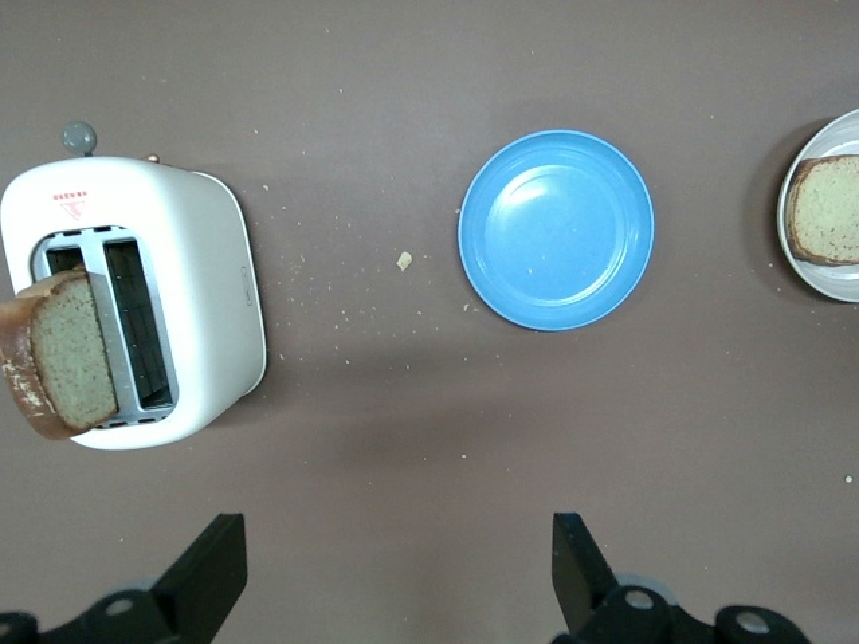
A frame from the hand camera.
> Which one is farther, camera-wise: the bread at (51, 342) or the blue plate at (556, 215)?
blue plate
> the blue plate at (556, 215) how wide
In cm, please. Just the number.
19.7
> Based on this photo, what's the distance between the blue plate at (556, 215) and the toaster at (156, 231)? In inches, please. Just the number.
14.4
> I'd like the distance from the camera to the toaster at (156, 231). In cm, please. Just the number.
37.4
